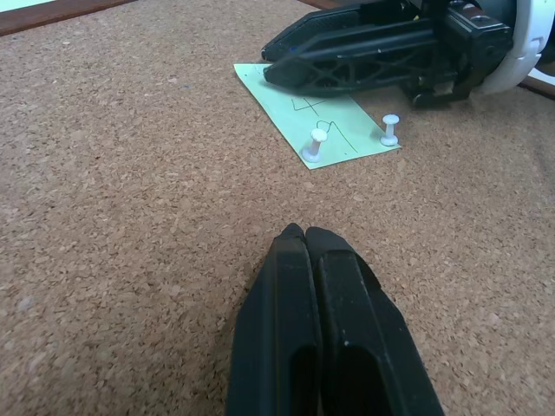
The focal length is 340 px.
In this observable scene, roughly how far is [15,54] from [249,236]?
0.140 meters

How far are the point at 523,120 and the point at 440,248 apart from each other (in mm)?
129

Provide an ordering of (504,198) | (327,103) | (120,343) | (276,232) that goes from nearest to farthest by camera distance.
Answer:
(120,343), (276,232), (504,198), (327,103)

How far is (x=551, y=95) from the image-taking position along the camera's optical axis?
220mm

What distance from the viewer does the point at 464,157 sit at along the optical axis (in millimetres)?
157

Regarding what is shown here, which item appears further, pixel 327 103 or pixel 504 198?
pixel 327 103

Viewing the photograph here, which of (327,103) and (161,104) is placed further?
(327,103)

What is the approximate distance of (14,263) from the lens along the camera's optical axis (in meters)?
0.089

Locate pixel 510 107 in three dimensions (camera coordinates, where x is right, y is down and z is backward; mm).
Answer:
(138, -61, -200)

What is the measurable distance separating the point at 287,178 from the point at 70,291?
7.7 centimetres

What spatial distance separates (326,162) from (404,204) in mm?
34

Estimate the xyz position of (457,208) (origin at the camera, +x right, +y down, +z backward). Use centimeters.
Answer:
(7.1, -0.1, -13.3)

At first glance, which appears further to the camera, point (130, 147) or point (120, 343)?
point (130, 147)

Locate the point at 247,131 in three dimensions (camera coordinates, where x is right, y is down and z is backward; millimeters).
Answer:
(-12, -33, -142)

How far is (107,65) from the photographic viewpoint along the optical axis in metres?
0.157

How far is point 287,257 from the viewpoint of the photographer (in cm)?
8.2

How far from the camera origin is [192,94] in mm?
153

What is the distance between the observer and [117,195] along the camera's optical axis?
0.359 feet

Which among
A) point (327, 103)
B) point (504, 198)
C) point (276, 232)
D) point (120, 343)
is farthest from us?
point (327, 103)

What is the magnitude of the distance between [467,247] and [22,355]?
134 mm

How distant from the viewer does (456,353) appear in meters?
0.094

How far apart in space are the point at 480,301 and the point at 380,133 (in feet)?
0.275

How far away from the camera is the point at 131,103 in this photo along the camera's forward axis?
14.2cm
